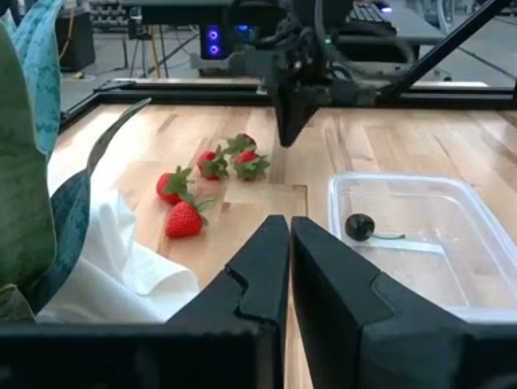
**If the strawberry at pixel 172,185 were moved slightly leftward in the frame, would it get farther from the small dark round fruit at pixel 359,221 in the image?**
yes

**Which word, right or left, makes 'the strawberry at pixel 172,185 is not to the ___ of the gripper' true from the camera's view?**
right

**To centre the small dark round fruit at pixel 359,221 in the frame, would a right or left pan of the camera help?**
right

